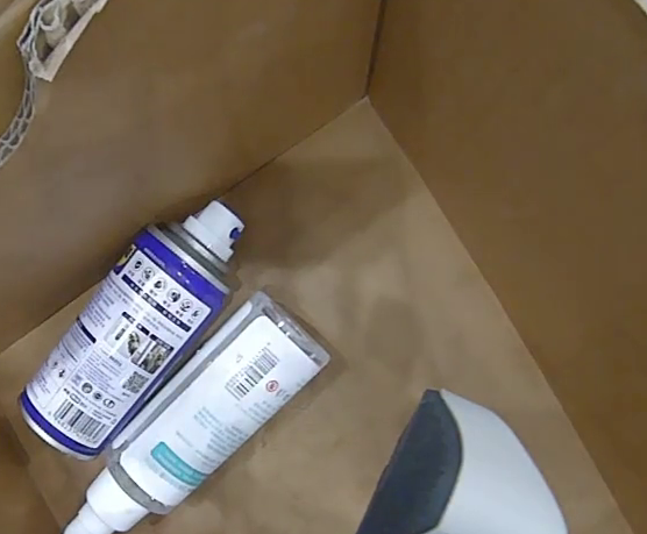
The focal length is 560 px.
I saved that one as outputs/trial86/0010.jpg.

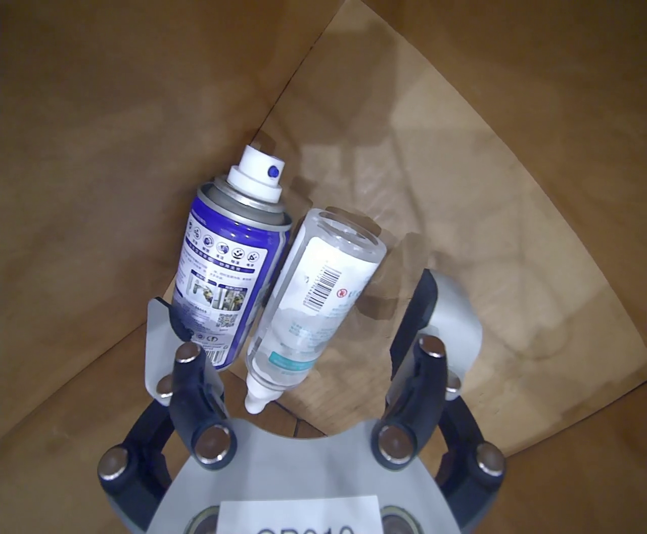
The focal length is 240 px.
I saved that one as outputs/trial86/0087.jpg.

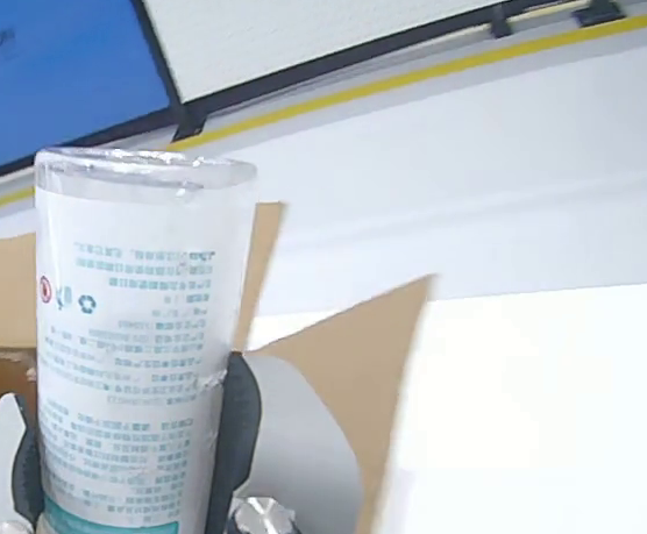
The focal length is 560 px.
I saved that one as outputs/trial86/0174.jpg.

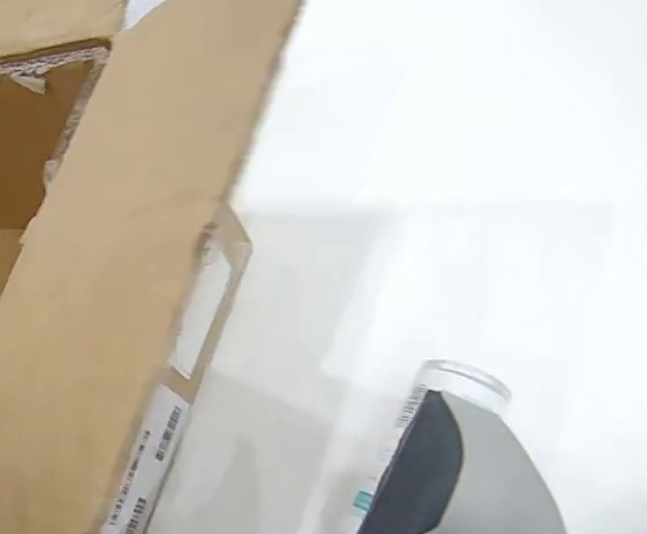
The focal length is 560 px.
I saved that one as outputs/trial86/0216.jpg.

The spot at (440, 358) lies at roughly 11.9 inches from the camera.
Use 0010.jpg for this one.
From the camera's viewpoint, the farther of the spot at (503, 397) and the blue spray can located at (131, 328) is the spot at (503, 397).
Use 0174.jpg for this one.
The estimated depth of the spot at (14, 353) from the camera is 14.5 inches.
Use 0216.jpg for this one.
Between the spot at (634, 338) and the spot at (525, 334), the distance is 1.7 inches.
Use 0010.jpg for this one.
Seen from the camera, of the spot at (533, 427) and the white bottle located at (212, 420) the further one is the spot at (533, 427).
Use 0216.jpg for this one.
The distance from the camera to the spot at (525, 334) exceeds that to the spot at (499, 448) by 8.3 inches.
